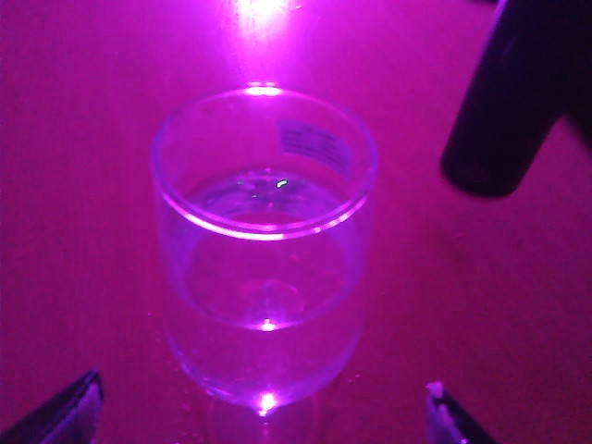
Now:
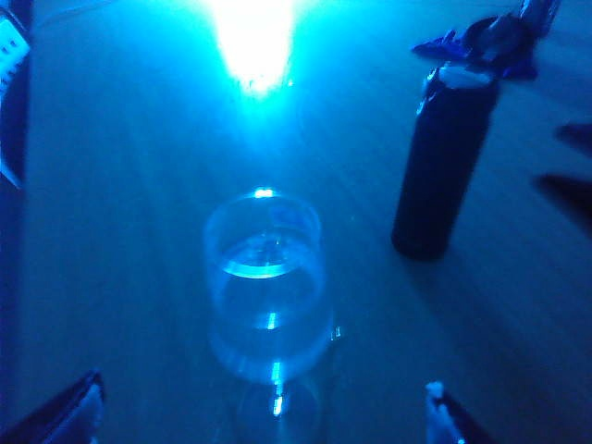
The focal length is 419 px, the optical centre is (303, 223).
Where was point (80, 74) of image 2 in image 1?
out of view
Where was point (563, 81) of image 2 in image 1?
out of view
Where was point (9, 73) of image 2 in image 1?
out of view
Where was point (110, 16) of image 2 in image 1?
out of view
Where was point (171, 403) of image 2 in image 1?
hidden
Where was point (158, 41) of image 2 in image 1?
out of view
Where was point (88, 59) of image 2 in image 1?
out of view
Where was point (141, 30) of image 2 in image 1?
out of view
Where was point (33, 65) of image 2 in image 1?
out of view
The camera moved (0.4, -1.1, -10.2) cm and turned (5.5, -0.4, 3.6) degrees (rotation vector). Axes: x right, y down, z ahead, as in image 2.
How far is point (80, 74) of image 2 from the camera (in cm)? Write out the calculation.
Match in image 1: out of view, so can't triangulate
Depth ≈ 80.5 cm
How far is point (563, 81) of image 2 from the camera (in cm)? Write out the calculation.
Match in image 1: out of view, so can't triangulate
Depth ≈ 73.5 cm
